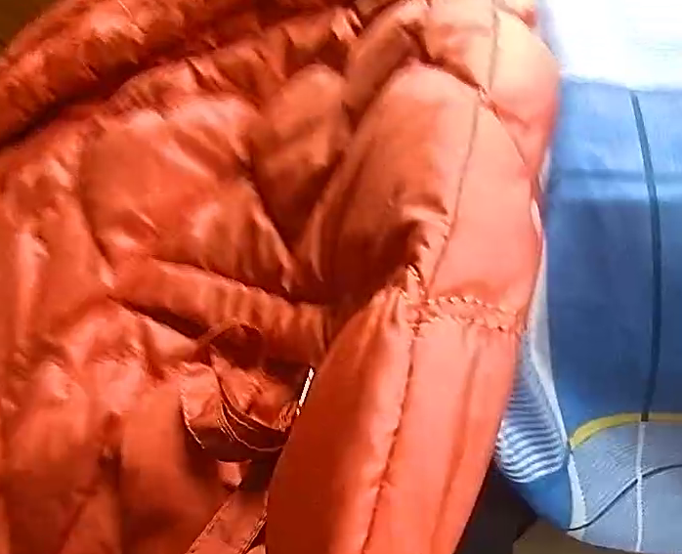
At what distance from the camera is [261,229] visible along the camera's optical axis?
186 millimetres

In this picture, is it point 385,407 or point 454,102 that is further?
point 454,102

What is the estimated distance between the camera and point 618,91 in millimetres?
204

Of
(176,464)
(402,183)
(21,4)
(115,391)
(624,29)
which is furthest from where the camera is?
(21,4)

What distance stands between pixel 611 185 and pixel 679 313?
4.7 centimetres

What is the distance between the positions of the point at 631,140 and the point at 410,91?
0.094m

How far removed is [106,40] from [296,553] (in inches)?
11.39

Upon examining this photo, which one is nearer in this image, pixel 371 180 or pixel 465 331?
pixel 465 331

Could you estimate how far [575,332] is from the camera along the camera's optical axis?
0.186 m

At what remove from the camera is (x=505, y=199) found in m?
0.121

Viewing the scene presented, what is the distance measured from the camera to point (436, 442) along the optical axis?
0.088 metres

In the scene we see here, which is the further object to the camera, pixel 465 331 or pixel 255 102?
pixel 255 102

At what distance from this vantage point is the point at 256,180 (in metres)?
0.200

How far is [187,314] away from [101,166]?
98mm

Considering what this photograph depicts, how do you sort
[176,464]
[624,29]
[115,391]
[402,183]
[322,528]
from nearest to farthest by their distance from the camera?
[322,528], [402,183], [176,464], [115,391], [624,29]

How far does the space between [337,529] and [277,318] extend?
0.306 ft

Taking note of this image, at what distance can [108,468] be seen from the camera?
163mm

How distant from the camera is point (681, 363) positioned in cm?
17.1

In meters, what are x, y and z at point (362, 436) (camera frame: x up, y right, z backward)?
(-0.023, 0.003, -0.087)

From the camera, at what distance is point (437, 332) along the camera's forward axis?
0.097 meters

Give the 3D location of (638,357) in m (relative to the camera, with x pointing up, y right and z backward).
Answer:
(-0.022, 0.097, -0.178)

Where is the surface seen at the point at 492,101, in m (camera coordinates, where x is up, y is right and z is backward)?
(0.044, 0.037, -0.140)

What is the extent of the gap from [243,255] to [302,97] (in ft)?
0.195
